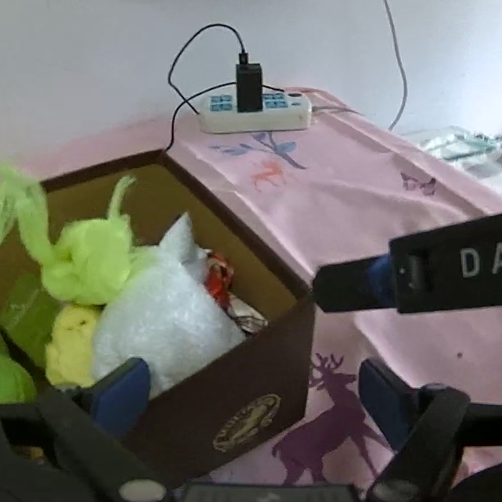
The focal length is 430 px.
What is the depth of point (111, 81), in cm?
56.6
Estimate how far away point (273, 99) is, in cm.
63.1
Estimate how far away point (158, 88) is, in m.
0.615
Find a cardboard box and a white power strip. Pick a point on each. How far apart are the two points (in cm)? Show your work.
Cardboard box: at (250, 394), depth ≈ 19.5 cm
White power strip: at (285, 111), depth ≈ 60.2 cm
Gap in the image plane ≈ 28.0 cm
Depth gap = 60.2 − 19.5 = 40.7 cm
Total distance = √(gap in the image plane² + depth gap²) = √(28.0² + 40.7²) = 49.4 cm
